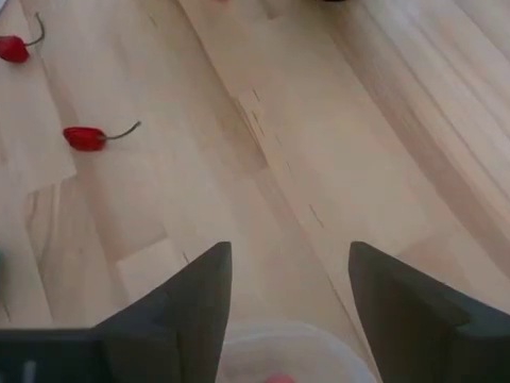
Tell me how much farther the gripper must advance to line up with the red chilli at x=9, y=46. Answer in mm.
222 mm
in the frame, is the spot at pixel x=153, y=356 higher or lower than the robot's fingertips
lower
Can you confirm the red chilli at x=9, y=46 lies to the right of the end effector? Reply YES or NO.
NO
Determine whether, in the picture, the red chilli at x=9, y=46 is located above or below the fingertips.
above
